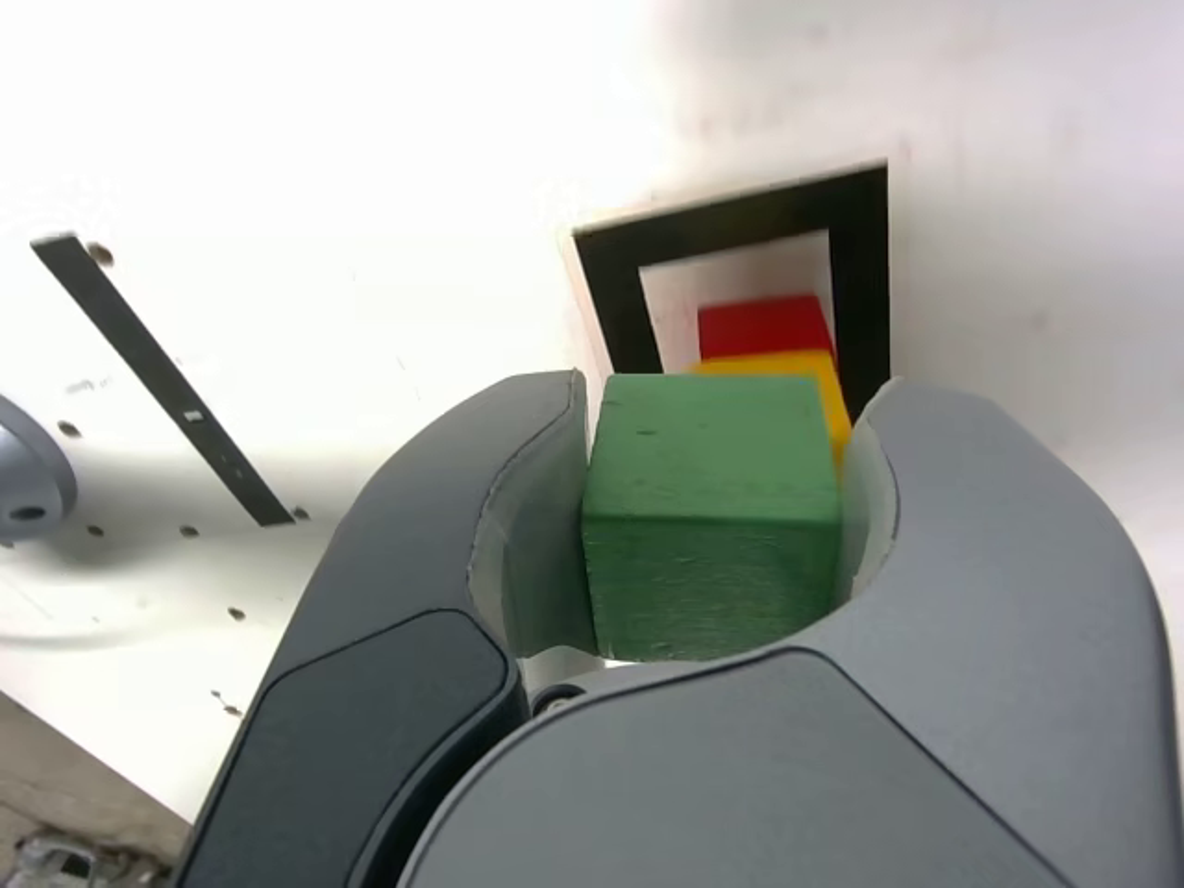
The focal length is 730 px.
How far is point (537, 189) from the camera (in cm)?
22.7
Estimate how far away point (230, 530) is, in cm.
34.9
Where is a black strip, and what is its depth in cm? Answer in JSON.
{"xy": [67, 259], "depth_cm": 25.8}
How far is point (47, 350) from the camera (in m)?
0.286
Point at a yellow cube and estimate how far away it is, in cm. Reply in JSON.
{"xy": [820, 361], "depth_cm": 20.8}
